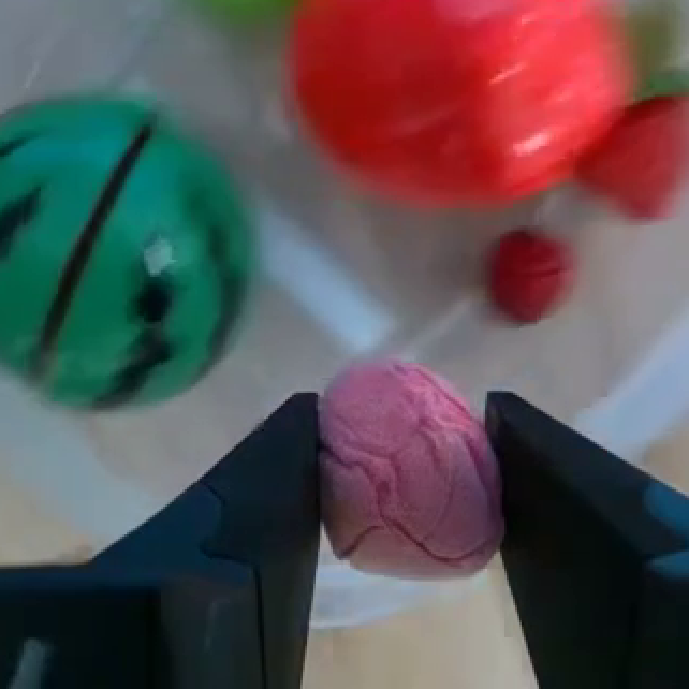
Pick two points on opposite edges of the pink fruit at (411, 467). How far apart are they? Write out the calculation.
Real size ≈ 2.8 cm
Endpoints: (411, 363), (411, 576)
Apparent size = 576 − 363 = 213 px
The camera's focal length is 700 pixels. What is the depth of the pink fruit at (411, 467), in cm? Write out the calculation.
Distance = focal length × real size ÷ apparent size = 700 × 2.8 ÷ 213 = 9.2 cm
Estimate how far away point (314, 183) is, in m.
0.17
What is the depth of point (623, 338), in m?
0.18
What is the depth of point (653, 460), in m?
0.18
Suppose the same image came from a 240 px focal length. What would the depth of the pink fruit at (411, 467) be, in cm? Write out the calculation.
Distance = focal length × real size ÷ apparent size = 240 × 2.8 ÷ 213 = 3.2 cm
